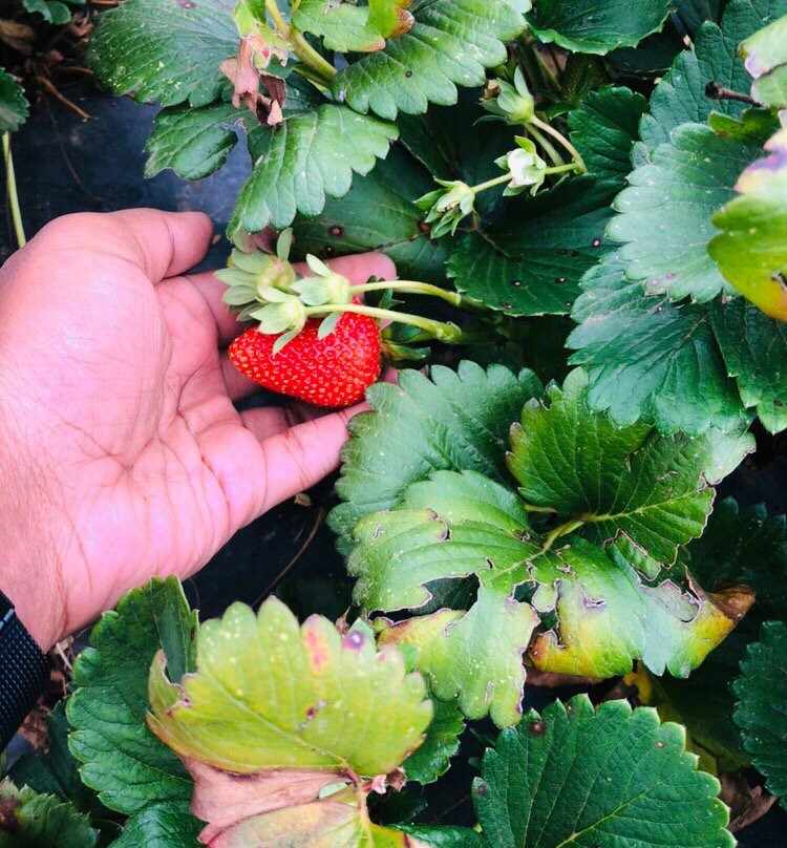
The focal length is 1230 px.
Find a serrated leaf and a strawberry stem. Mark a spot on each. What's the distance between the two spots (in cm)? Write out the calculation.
Serrated leaf: at (552, 557), depth ≈ 29.1 cm
Strawberry stem: at (395, 316), depth ≈ 30.7 cm
Offset across the image ≈ 7.0 cm
Depth offset = 30.7 - 29.1 = 1.6 cm
Total distance = √(offset across the image² + depth offset²) = √(7.0² + 1.6²) = 7.2 cm
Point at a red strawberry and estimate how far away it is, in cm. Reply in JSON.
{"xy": [314, 361], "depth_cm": 31.3}
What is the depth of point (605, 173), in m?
0.31
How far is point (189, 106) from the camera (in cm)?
31.3
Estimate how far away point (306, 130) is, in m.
0.29
